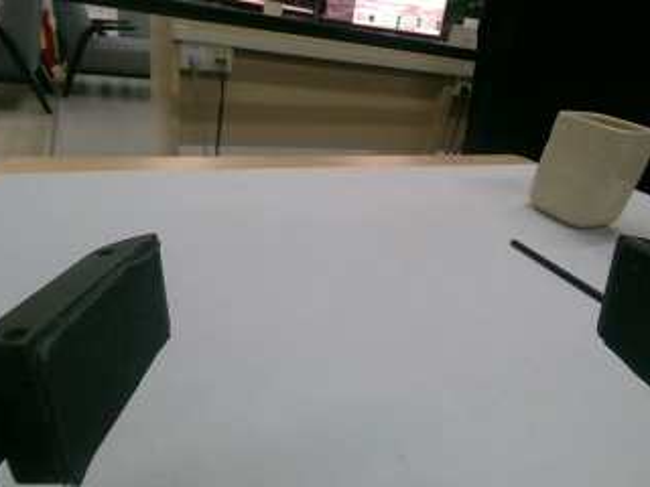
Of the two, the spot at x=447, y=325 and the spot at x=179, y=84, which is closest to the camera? spot at x=447, y=325
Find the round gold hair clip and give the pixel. Not in view
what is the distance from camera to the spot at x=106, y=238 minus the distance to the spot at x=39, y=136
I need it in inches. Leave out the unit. -82.5
